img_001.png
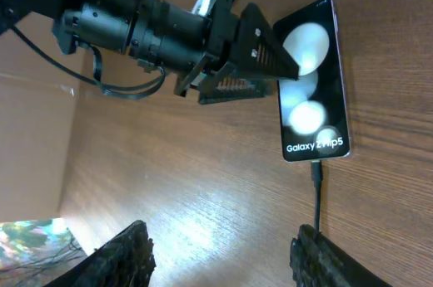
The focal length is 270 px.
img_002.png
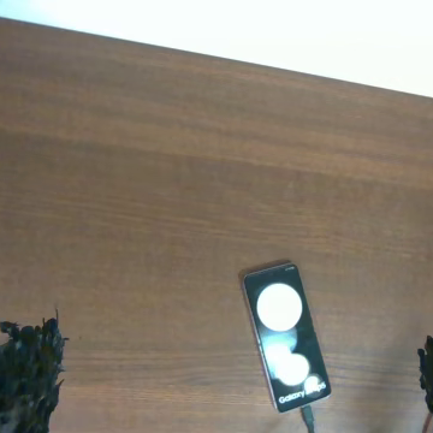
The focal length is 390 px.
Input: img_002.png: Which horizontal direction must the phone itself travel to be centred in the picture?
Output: left
